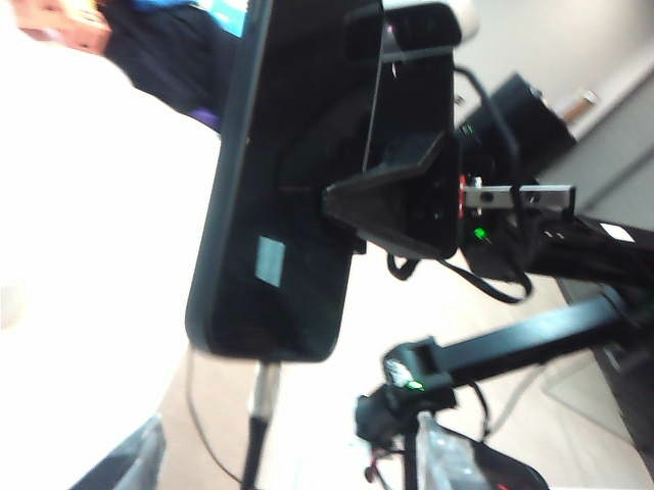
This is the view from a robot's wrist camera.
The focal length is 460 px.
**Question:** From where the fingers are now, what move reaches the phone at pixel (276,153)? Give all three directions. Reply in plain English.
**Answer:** Shift 1.2 cm left, 3.1 cm up and 8.8 cm forward.

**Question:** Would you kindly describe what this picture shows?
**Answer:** A slightly blurry view shows a robot gripper holding a dark phone with a cable running from its lower end, with black robotic arms at the right and a bright white surface at the left.

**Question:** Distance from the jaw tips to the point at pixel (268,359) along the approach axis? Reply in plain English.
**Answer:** 5.8 cm ahead.

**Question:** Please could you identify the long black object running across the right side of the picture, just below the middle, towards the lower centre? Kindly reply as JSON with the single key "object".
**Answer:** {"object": "robotic arm"}

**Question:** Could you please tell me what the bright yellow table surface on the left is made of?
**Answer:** The bright surface on the left is actually white rather than yellow, and its material isn't clear from the photo.

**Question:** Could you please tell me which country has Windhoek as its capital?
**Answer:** Windhoek is the capital of Namibia.

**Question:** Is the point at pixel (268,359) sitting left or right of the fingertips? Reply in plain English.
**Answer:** I'm going with left.

